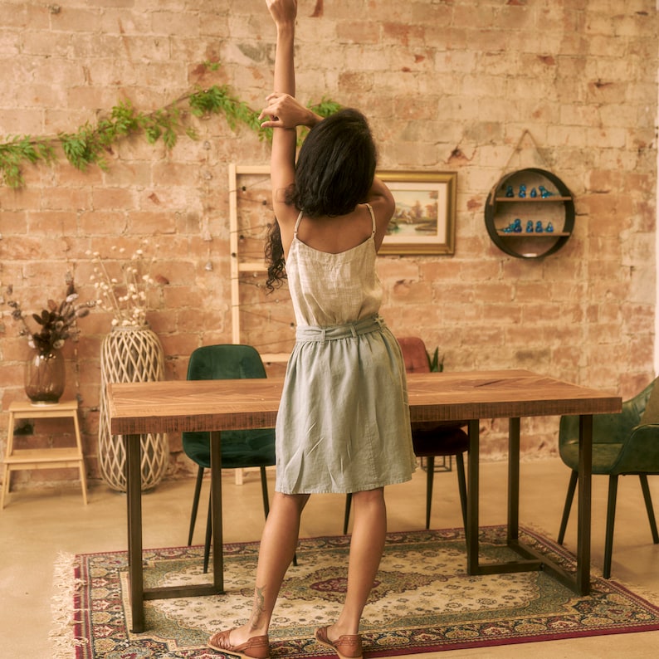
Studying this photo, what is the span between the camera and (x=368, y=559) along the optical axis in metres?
2.52

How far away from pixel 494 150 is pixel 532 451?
1946 mm

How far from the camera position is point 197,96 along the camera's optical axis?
4.76 m

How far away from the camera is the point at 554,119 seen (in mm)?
5305

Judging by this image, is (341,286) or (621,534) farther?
(621,534)

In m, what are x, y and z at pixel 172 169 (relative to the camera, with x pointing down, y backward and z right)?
(-0.92, -4.81, -0.91)

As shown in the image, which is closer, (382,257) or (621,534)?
(621,534)

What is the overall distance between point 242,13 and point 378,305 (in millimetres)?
2921

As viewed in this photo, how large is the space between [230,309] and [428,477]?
1.65 metres

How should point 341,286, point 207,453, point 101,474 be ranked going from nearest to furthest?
point 341,286, point 207,453, point 101,474

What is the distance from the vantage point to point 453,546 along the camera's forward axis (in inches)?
146

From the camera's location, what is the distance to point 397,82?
507 cm

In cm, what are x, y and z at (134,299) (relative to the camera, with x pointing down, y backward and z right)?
(-17, -466, -109)

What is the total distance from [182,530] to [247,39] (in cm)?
279

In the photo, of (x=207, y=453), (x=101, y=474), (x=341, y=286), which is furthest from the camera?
(x=101, y=474)

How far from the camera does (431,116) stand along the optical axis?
513 cm

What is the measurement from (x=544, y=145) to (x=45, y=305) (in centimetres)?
320

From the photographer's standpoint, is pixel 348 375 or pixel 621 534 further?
pixel 621 534

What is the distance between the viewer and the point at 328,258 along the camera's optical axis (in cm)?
243

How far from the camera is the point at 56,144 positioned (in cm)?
465

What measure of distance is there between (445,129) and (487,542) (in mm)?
2594

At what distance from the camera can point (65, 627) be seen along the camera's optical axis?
284 centimetres

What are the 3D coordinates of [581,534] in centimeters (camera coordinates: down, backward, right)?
(78, -317, 96)
